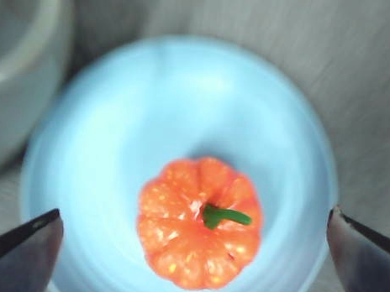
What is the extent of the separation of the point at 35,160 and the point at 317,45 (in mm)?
219

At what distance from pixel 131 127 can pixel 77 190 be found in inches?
2.28

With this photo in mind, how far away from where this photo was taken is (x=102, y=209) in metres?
0.267

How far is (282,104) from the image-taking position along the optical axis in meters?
0.264

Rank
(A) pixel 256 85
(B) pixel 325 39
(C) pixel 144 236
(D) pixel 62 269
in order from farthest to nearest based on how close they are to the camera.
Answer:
(B) pixel 325 39 → (A) pixel 256 85 → (D) pixel 62 269 → (C) pixel 144 236

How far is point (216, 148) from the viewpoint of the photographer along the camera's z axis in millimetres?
273

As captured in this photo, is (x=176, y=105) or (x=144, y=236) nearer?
(x=144, y=236)

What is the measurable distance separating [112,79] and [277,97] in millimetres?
117

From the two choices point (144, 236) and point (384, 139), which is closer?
point (144, 236)

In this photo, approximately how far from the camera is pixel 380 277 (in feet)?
0.333

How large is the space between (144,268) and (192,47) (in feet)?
0.511

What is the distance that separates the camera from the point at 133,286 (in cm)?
25.6

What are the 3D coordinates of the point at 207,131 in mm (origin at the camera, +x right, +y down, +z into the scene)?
(9, -10, 275)

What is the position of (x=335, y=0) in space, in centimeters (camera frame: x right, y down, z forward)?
(10.9, -11.3, 29.4)

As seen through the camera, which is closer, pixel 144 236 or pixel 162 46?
pixel 144 236

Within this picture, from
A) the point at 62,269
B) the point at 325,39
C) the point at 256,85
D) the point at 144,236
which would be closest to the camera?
the point at 144,236

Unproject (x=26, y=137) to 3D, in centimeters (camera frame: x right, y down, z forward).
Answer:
(-11.0, -0.5, 24.9)

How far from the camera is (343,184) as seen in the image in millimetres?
270

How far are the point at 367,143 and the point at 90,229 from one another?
0.207 metres

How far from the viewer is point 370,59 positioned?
0.935 ft

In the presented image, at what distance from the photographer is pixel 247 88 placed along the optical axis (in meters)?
0.271

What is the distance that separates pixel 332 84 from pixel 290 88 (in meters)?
0.046

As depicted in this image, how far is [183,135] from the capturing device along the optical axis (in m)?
0.275
